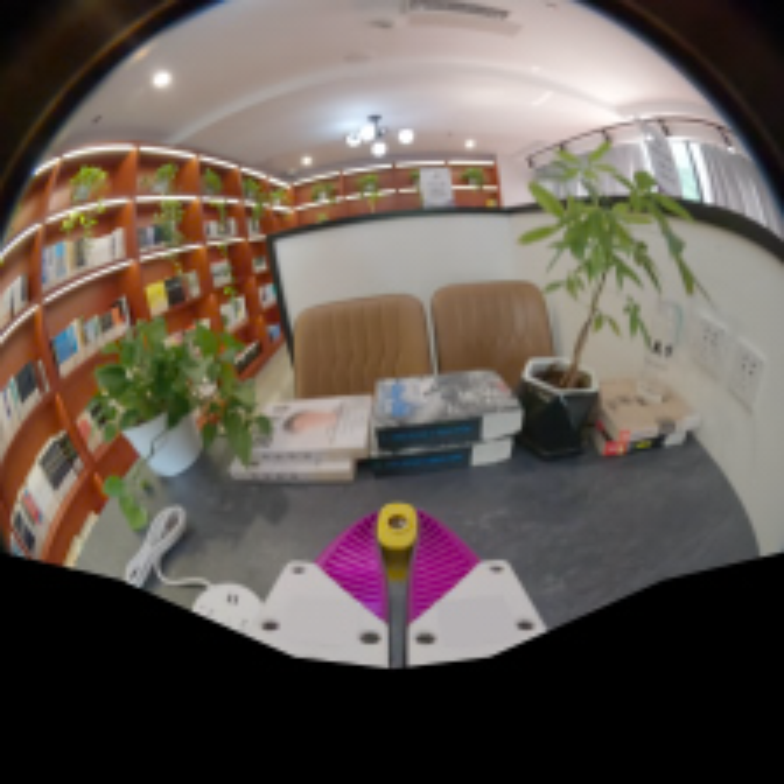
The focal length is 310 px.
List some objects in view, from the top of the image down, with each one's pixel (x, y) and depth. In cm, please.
- potted plant: [474, 176]; 365.6 cm
- potted plant: [369, 183]; 384.8 cm
- potted plant: [211, 183]; 187.0 cm
- potted plant: [323, 190]; 394.4 cm
- potted plant: [600, 243]; 30.4 cm
- book: [155, 292]; 154.6 cm
- brown leather chair: [495, 323]; 96.5 cm
- brown leather chair: [341, 348]; 90.8 cm
- potted plant: [169, 400]; 41.0 cm
- book: [470, 407]; 41.4 cm
- book: [302, 428]; 48.2 cm
- book: [435, 456]; 42.2 cm
- book: [260, 467]; 44.2 cm

